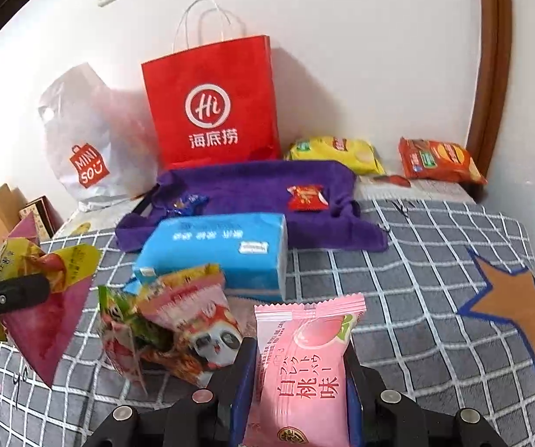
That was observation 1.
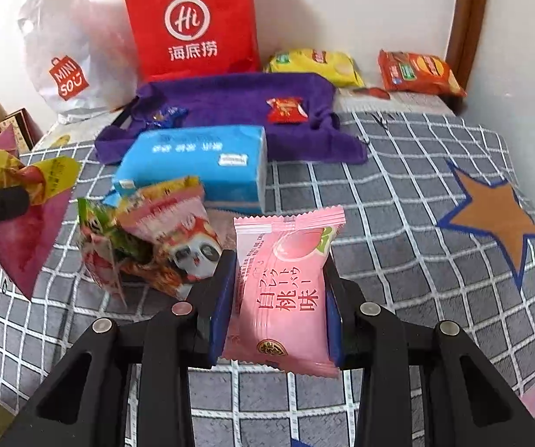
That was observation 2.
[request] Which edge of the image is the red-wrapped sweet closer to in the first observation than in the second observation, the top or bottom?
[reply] Bottom.
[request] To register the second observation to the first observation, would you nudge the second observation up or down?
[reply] Down.
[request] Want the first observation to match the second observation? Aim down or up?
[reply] Down.
